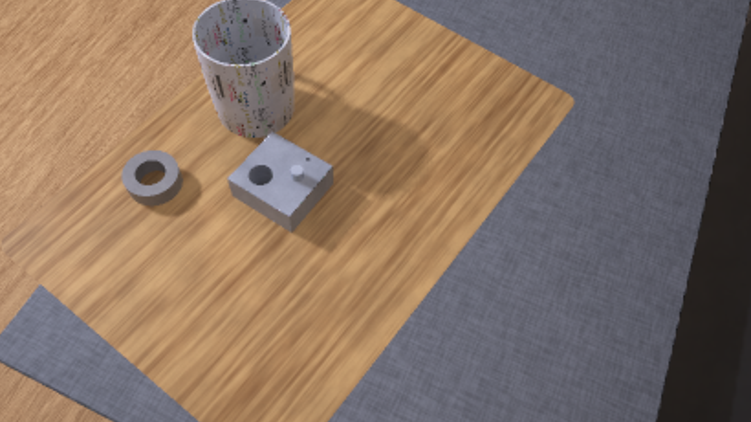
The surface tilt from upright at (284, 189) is 89°.
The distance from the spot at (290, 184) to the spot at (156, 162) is 151 mm.
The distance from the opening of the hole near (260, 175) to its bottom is 31 mm.
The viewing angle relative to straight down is 32°.
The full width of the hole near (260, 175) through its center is 25 mm.
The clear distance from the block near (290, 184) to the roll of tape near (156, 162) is 57 mm.
